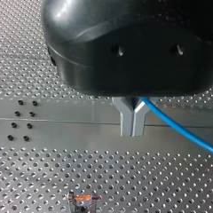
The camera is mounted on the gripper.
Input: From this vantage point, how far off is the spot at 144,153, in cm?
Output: 52.3
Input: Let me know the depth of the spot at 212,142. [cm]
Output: 54.4
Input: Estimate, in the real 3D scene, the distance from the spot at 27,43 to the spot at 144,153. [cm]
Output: 42.8
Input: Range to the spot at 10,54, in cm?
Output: 68.9
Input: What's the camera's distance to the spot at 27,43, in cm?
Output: 71.9
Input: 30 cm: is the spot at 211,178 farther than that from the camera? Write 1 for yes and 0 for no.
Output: 1
